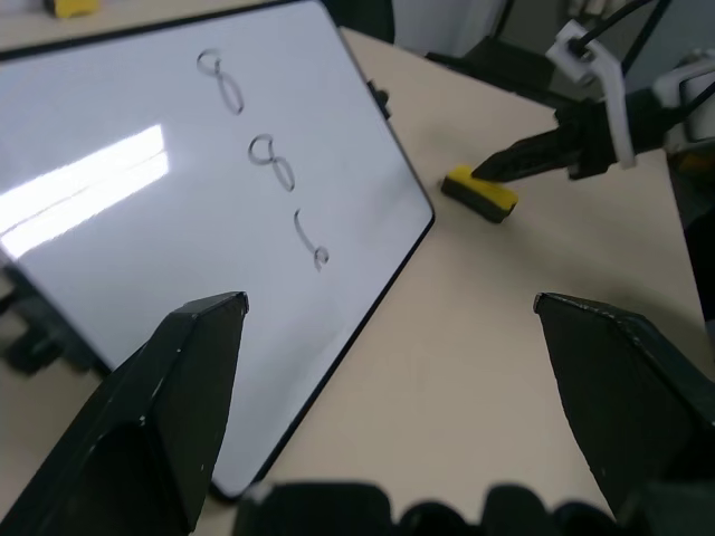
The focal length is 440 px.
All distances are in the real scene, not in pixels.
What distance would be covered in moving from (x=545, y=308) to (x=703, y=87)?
11.59 inches

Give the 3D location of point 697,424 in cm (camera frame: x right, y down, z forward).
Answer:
(4.6, 2.1, 5.9)

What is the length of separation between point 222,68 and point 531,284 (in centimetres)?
26.7

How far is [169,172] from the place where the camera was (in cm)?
19.7

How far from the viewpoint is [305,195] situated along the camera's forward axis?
0.259m

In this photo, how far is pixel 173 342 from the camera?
0.069m

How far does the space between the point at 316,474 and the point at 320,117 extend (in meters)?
0.210

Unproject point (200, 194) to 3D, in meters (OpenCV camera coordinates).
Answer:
(-0.073, -0.036, 0.207)

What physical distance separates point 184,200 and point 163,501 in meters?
0.158

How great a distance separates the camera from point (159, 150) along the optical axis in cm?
19.5

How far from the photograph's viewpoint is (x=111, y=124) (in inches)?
7.14

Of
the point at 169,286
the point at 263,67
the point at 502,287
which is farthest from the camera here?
the point at 502,287

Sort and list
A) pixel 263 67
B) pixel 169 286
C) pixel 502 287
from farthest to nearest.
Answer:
pixel 502 287, pixel 263 67, pixel 169 286

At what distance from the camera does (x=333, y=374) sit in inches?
9.94

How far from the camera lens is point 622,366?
72 millimetres

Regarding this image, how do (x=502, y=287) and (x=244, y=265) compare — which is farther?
(x=502, y=287)

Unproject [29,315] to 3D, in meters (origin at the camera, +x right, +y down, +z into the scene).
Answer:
(-0.108, 0.015, 0.144)

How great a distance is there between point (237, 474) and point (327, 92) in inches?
9.28

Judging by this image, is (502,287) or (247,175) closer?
(247,175)

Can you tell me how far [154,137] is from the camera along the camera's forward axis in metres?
0.195

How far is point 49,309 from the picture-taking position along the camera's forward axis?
150 mm

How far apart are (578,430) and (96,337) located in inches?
6.18

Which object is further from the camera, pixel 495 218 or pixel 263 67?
pixel 495 218
